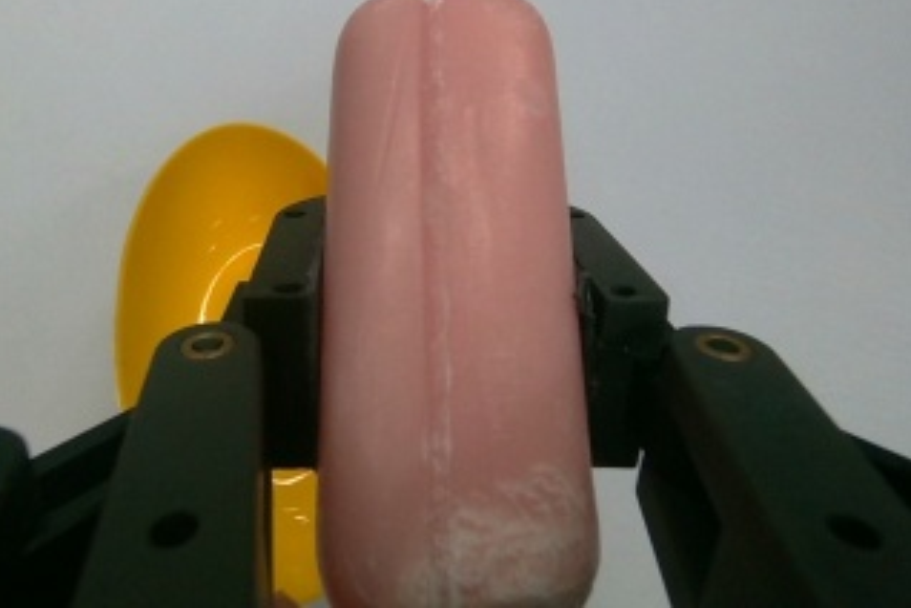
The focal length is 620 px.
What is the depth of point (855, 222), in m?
0.242
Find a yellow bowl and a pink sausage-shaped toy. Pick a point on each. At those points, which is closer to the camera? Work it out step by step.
Yellow bowl: at (244, 170), depth ~ 19.0 cm
Pink sausage-shaped toy: at (454, 474), depth ~ 6.9 cm
Comparison: 6.9 < 19.0
Closer: pink sausage-shaped toy
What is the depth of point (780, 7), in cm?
28.8
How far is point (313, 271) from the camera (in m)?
0.088
